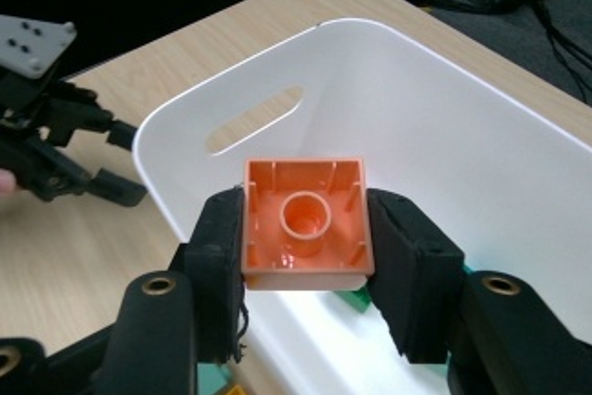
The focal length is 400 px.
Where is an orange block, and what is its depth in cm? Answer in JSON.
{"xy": [306, 247], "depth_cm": 9.5}
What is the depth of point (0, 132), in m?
0.255
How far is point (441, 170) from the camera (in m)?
0.280
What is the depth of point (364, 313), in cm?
29.6
